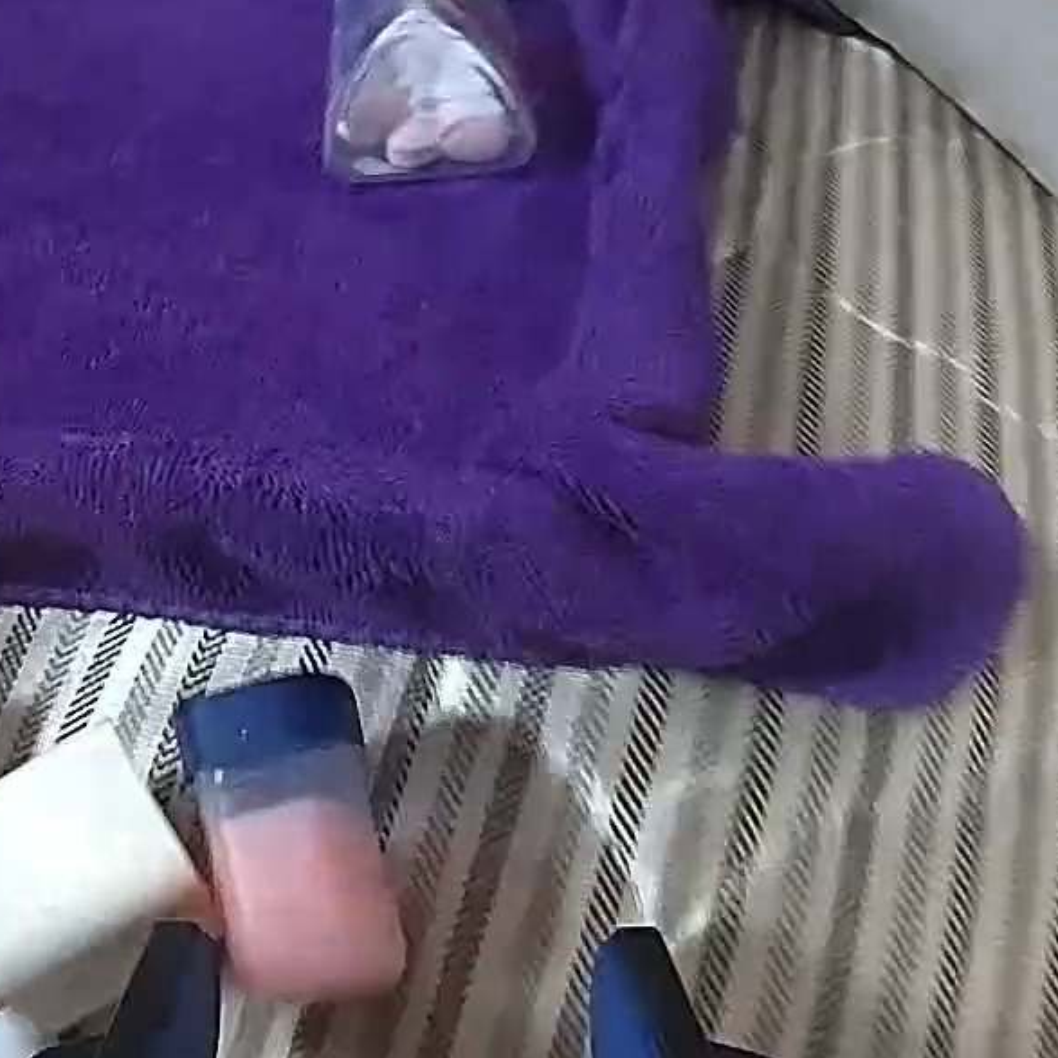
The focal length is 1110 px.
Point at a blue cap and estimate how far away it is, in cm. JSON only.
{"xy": [273, 720], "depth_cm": 12.1}
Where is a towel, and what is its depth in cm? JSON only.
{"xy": [42, 312], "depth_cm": 19.3}
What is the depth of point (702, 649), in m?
0.127
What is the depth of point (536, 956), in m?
0.135
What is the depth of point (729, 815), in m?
0.139
